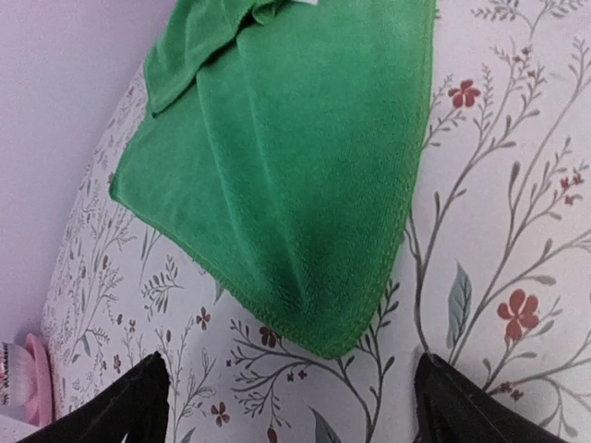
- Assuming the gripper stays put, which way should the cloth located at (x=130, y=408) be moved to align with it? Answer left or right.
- Right.
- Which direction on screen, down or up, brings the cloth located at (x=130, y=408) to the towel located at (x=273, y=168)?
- Up.
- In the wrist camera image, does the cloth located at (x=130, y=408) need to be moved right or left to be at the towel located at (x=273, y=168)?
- Right.
